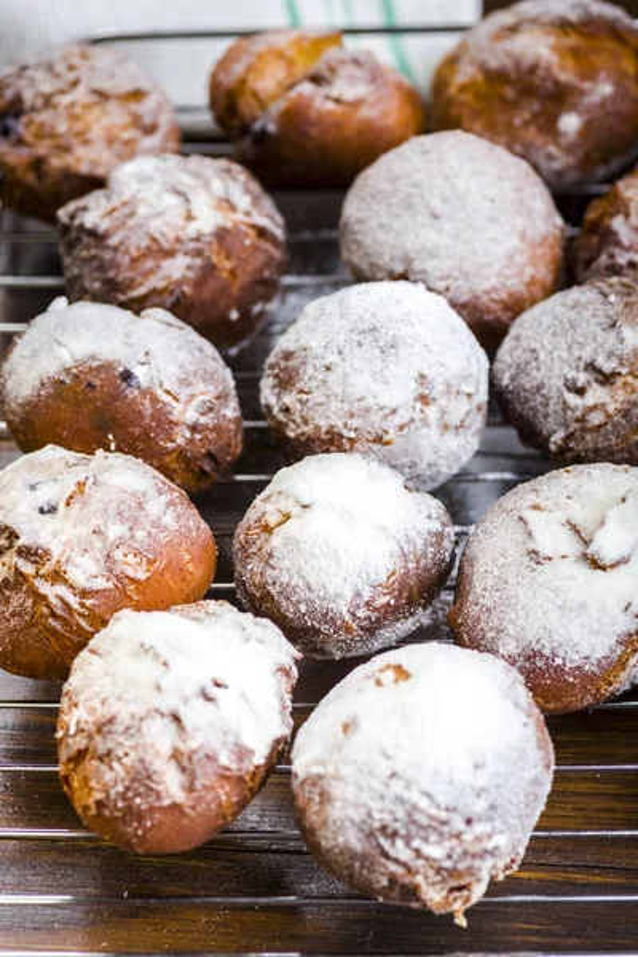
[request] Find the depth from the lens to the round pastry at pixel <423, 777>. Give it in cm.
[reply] I'd estimate 43.5 cm.
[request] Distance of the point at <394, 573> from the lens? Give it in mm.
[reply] 499 mm or so.
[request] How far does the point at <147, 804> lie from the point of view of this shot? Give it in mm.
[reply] The point at <147, 804> sits about 447 mm away.
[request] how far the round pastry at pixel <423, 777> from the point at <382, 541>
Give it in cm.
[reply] They're about 8.7 cm apart.
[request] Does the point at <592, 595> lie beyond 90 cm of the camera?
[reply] no
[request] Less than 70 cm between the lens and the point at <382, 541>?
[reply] yes
